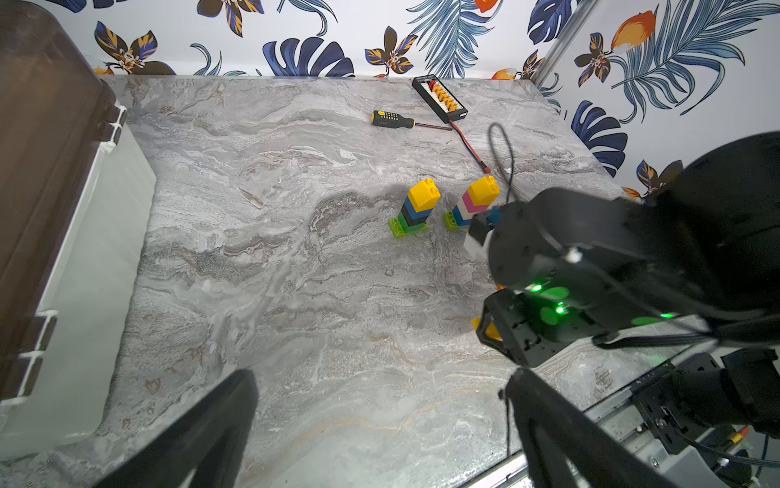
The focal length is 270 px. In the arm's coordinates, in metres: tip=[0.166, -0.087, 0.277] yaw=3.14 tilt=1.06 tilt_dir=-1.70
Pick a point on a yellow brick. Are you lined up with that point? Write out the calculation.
Yellow brick: pixel (423, 194)
Going straight down, the gripper lands at: (332, 411)
Offset right in the image ≈ 0.100 m
Offset up in the image ≈ 0.248 m
Image right, in the arm's axes = (cos(yaw), sin(yaw)) = (cos(3.14), sin(3.14)) = (-1.000, 0.002)
Image up, in the arm's axes = (-sin(yaw), cos(yaw)) = (-0.002, -1.000)
Move = offset right × image right + offset up × image up = 0.100 × (-1.000, 0.002) + 0.248 × (-0.002, -1.000) = (-0.100, -0.248) m
Target = tip + move = (0.166, -0.087) + (-0.100, -0.248) = (0.066, -0.335) m
Length of the move = √((-0.100)² + (-0.248)²) = 0.267 m
Lined up (within 0.02 m)? 0.267 ≥ 0.02, so no
